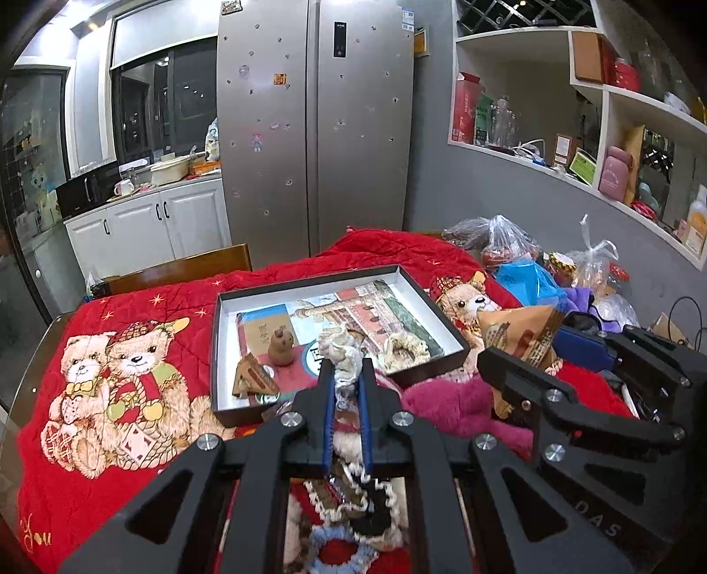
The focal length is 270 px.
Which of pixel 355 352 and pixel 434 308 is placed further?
pixel 434 308

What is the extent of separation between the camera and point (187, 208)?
1.392 metres

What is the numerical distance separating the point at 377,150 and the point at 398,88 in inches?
13.45

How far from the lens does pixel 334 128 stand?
1040 mm

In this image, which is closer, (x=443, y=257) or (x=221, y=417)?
(x=221, y=417)

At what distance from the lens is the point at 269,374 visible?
12.49 inches

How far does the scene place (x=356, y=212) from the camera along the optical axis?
1.313 m

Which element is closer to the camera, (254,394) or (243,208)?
(254,394)

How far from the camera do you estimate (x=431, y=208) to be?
4.031 ft

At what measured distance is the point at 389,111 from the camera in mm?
1044

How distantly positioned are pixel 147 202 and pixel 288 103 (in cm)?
106.7

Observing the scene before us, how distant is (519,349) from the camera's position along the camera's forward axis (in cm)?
10.9

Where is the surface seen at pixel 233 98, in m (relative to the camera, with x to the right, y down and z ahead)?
(-0.468, -0.821, 0.836)

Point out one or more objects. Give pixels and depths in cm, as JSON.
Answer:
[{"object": "brown figurine", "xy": [282, 347], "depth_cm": 31.1}, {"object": "beige scrunchie", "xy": [404, 349], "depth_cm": 35.4}]

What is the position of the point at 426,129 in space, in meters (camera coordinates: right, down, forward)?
(0.380, -0.798, 1.086)

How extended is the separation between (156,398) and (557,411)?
390 mm

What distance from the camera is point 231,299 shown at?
0.402 m

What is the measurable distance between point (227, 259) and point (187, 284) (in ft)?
0.414
